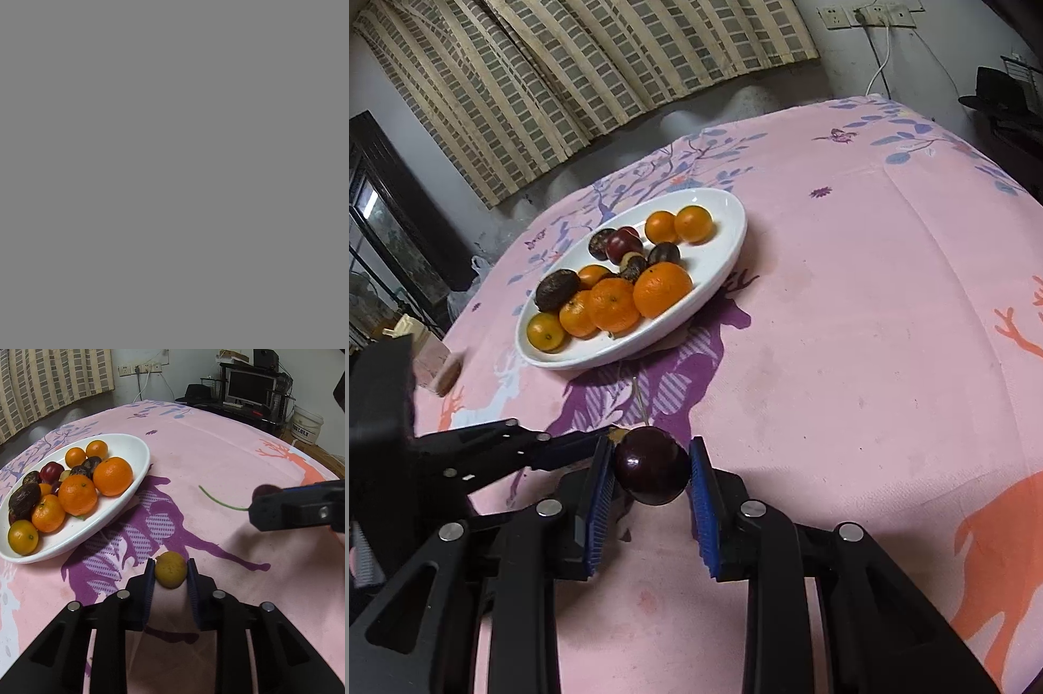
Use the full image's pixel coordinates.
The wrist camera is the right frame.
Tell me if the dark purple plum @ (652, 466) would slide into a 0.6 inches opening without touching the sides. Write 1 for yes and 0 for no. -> 0
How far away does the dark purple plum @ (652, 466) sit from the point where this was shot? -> 4.3 inches
